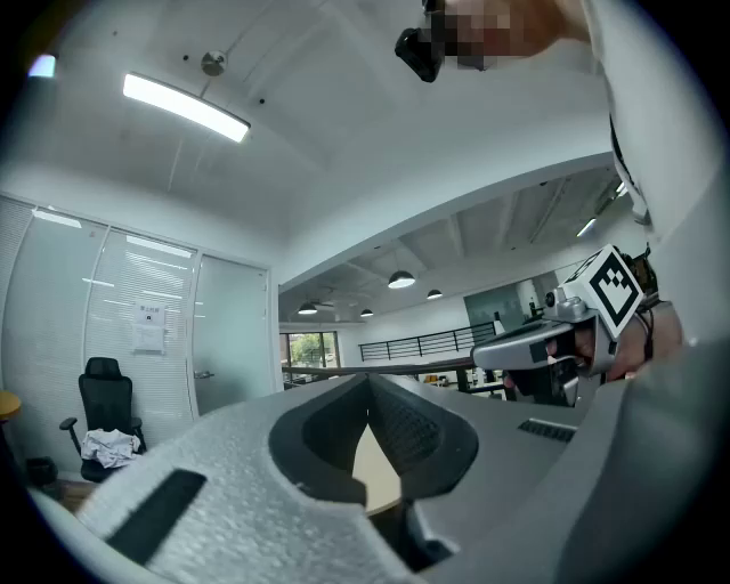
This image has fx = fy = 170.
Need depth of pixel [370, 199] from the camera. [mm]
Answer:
About 1641mm.
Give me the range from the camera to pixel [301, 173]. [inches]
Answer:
Maybe 85.9in.
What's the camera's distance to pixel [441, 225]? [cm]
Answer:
It's roughly 400.2cm from the lens.
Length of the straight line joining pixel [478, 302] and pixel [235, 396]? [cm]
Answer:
Around 747.9cm.
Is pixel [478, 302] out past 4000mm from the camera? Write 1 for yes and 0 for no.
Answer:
1
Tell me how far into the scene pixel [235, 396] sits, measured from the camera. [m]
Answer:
Looks like 1.484m.
